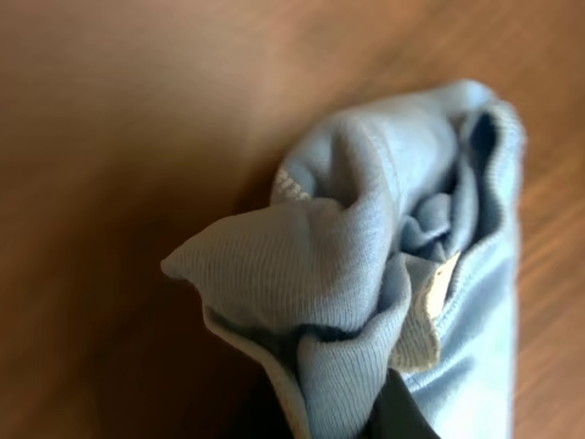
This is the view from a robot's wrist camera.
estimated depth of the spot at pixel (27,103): 15cm
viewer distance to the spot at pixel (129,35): 15cm
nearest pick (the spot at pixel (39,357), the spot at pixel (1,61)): the spot at pixel (1,61)
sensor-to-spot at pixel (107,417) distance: 18cm
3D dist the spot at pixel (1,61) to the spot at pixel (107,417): 14cm
